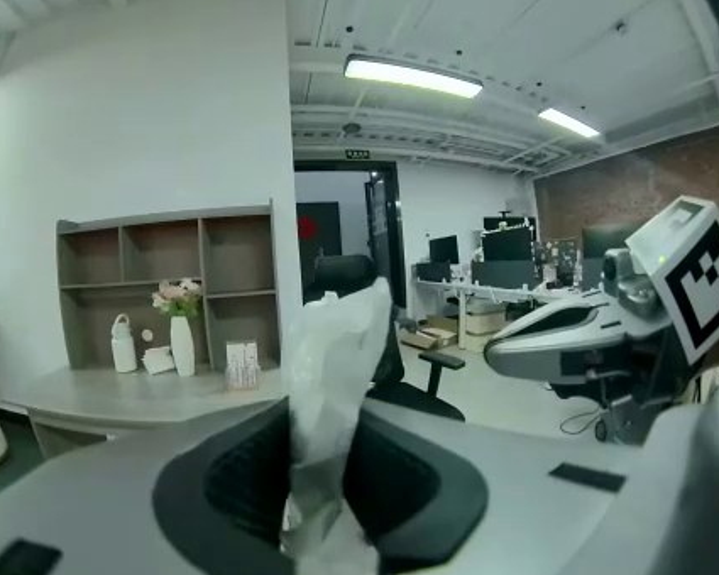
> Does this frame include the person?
Nope.
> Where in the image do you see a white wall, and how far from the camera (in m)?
(x=141, y=105), 0.69 m
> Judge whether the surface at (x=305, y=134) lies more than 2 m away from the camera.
Yep.
